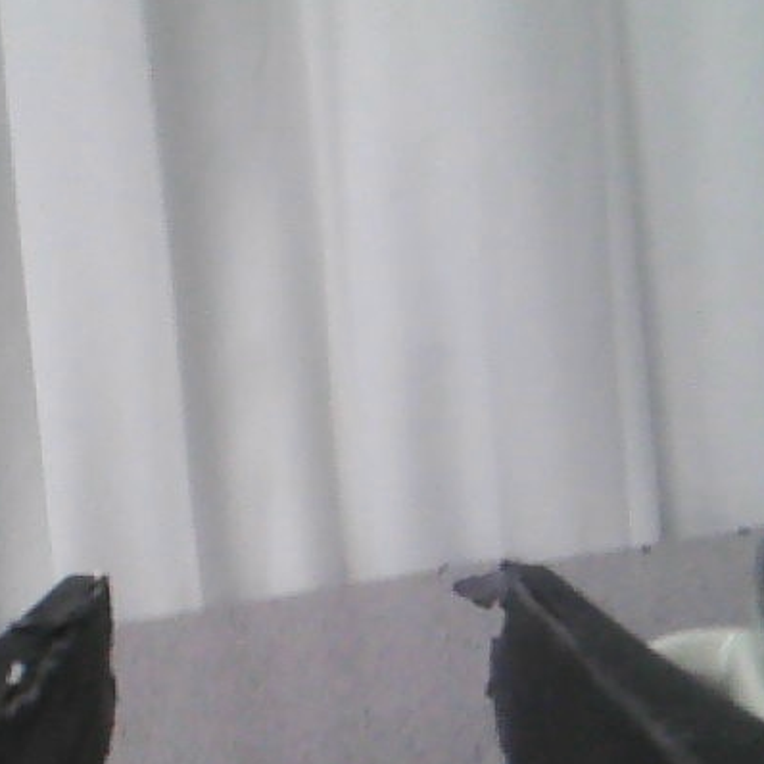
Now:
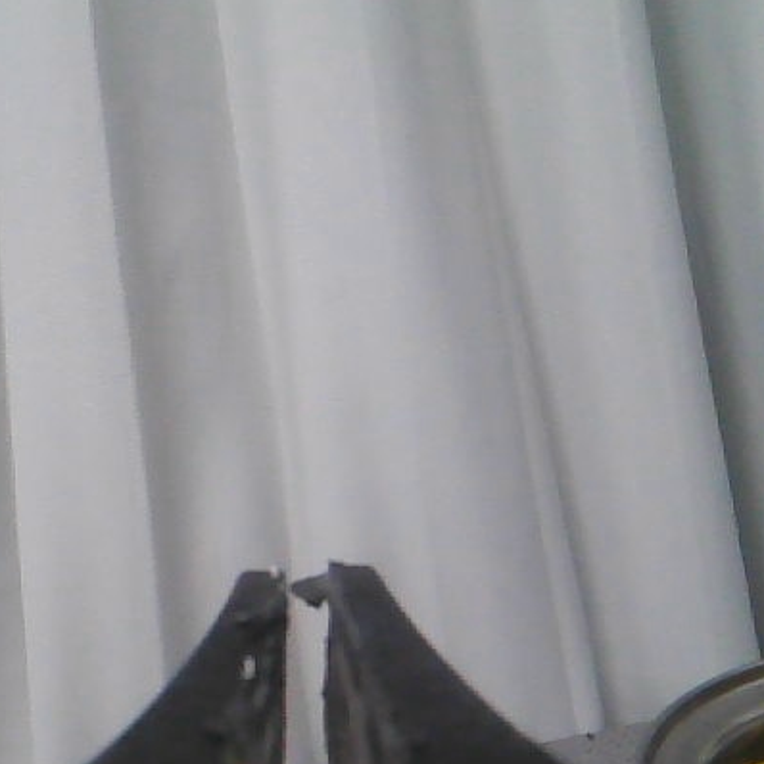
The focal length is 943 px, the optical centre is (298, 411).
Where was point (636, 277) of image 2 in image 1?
[754, 20]
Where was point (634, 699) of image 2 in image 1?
[698, 512]
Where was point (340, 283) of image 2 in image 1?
[395, 23]
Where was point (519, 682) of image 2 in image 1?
[573, 490]
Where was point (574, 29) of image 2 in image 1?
out of view
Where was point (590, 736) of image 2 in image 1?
[645, 549]
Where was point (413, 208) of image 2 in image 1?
out of view
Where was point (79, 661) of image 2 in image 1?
[97, 455]
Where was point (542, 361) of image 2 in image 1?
[629, 127]
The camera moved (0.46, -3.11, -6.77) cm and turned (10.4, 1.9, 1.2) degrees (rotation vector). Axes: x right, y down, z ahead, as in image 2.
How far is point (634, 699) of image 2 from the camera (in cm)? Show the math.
Match in image 1: (698, 512)
Lens distortion: small
With the camera's turn undone = (698, 512) rotated by (-10.4, -1.9, -1.2) degrees = (679, 679)
Shift in x = 679 − 634 = 45 px
Pixels from centre = 679 − 298 = 381 px
Depth = (focal length × move right − pixels from centre × move ahead) / shift = (943 × 0.46 − 381 × (-6.77)) / 45 = (433.78 − (-2579.37)) / 45 = 3013.15 / 45 = 67.0 cm
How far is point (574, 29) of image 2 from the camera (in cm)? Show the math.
Match in image 1: out of view, so can't triangulate
Depth ≈ 62.4 cm
